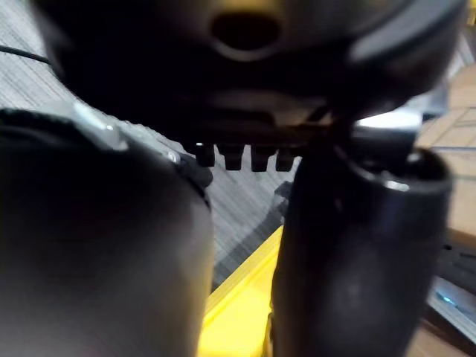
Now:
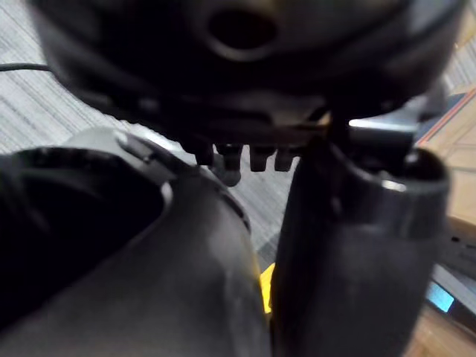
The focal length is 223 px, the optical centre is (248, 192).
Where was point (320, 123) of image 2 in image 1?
on the gripper
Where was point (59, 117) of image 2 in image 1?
hidden
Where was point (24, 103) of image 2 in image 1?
out of view
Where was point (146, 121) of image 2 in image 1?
on the gripper
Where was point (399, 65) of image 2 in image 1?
on the gripper
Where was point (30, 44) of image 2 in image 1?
out of view
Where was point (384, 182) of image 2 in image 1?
on the gripper
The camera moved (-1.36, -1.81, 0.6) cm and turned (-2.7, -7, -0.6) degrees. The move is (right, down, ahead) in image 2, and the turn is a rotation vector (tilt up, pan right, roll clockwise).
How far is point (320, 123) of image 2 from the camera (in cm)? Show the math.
Match in image 1: it moves with the camera, so can't triangulate
Depth by eye ≈ 5.6 cm
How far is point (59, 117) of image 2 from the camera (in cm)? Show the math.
Match in image 1: hidden, so can't triangulate
Depth by eye ≈ 63.1 cm
